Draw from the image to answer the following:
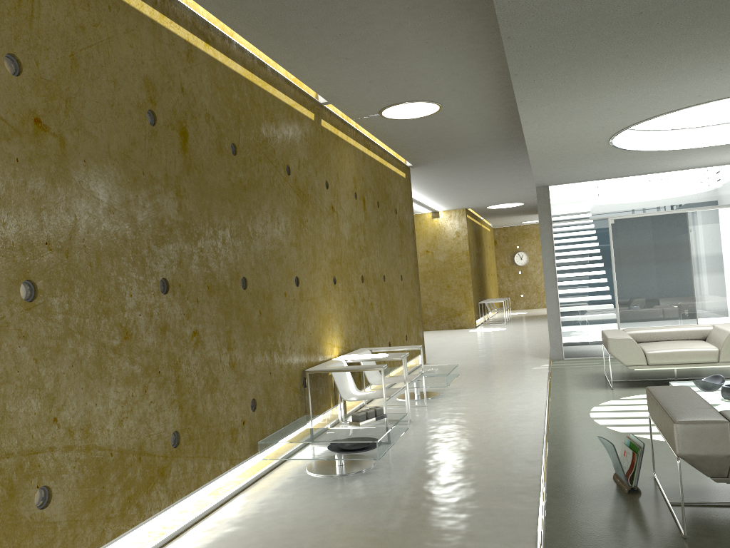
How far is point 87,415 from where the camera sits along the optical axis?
9.97 ft

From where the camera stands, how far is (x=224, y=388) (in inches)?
169

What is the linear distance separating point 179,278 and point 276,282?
1413mm

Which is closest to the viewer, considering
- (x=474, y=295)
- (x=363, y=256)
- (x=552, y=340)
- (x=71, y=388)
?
(x=71, y=388)

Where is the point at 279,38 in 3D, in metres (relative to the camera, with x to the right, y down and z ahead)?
(-0.65, -1.80, 4.85)

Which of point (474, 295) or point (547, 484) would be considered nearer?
point (547, 484)

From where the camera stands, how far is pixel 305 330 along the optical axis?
5.73 m

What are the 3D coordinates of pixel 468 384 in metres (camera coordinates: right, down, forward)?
(1.33, 1.42, 8.15)

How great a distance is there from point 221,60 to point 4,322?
271 cm

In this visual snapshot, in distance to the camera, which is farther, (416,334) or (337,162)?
(416,334)

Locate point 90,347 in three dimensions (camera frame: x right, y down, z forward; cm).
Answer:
(-135, 36, 310)

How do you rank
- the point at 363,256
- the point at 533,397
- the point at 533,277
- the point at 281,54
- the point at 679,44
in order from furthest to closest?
the point at 533,277 > the point at 363,256 > the point at 533,397 > the point at 281,54 > the point at 679,44

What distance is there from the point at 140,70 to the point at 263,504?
2780 millimetres

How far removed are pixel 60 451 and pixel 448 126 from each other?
6.32 m

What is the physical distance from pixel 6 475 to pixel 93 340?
744 mm

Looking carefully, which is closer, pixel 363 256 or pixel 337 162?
pixel 337 162

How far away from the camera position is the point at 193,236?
4.07m

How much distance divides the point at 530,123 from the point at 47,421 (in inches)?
180

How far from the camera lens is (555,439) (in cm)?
512

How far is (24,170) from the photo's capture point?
2799mm

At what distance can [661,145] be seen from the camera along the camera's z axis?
7.54 meters

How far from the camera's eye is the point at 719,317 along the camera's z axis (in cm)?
912

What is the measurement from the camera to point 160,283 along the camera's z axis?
3746 mm
